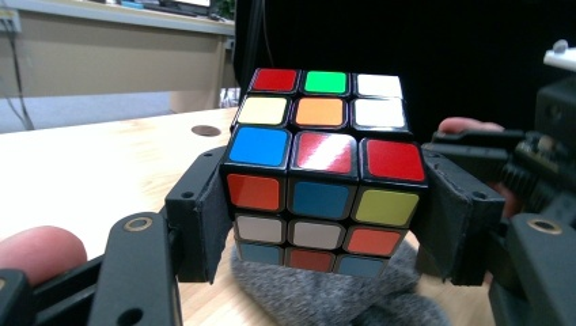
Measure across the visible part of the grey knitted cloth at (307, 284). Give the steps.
Physical span ≈ 14.6 cm
Endpoints: (239, 284), (416, 284)
Span in the image = 416 − 239 = 177 px
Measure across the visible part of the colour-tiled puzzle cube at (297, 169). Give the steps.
Physical span ≈ 5.9 cm
Endpoints: (220, 164), (425, 179)
Span in the image = √((425 − 220)² + (179 − 164)²) = 206 px
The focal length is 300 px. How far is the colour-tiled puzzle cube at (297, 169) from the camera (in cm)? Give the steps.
Distance = focal length × physical span / span in the image = 300 × 5.9 / 206 = 8.6 cm
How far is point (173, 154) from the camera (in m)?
0.403
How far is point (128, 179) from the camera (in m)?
0.331
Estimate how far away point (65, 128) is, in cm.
40.6
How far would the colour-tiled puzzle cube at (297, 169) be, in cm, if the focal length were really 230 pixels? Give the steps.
Distance = focal length × physical span / span in the image = 230 × 5.9 / 206 = 6.6 cm
